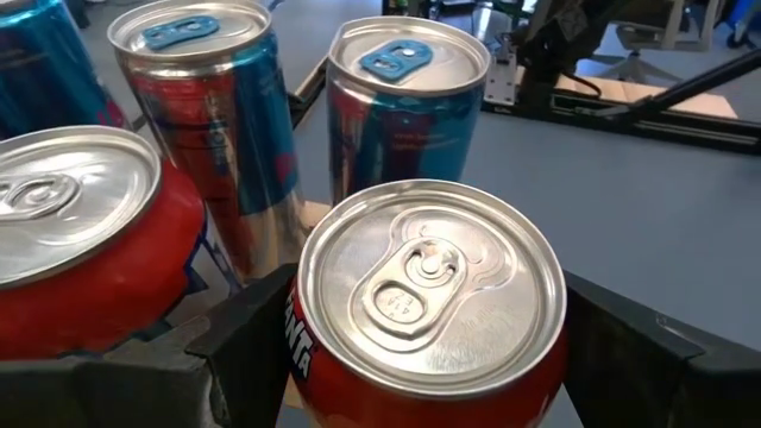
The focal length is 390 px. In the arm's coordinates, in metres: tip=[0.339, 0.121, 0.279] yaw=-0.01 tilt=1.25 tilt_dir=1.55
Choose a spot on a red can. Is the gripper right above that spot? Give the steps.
Red can: at (114, 263)
Where the gripper would land: (419, 284)
Error right in the image ≈ -0.069 m
Error up in the image ≈ -0.016 m, ignoring height (the point only appears above the landing spot because of the viewpoint)
Image right, in the arm's axes = (cos(yaw), sin(yaw)) = (cos(-0.01), sin(-0.01)) = (1.000, -0.010)
Image up, in the arm's axes = (-sin(yaw), cos(yaw)) = (0.010, 1.000)
Move = error right × image right + error up × image up = -0.069 × (1.000, -0.010) + (-0.016) × (0.010, 1.000) = (-0.069, -0.015) m
Goal = tip + move = (0.339, 0.121) + (-0.069, -0.015) = (0.270, 0.106) m
Distance to move = √((-0.069)² + (-0.015)²) = 0.071 m
Lined up (within 0.02 m)? 0.071 ≥ 0.02, so no
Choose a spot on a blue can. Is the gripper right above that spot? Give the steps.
Blue can: at (54, 95)
Where the gripper would land: (419, 284)
Error right in the image ≈ -0.145 m
Error up in the image ≈ 0.077 m
Image right, in the arm's axes = (cos(yaw), sin(yaw)) = (cos(-0.01), sin(-0.01)) = (1.000, -0.010)
Image up, in the arm's axes = (-sin(yaw), cos(yaw)) = (0.010, 1.000)
Move = error right × image right + error up × image up = -0.145 × (1.000, -0.010) + 0.077 × (0.010, 1.000) = (-0.144, 0.078) m
Goal = tip + move = (0.339, 0.121) + (-0.144, 0.078) = (0.195, 0.199) m
Distance to move = √((-0.144)² + 0.078²) = 0.164 m
Lined up (within 0.02 m)? 0.164 ≥ 0.02, so no
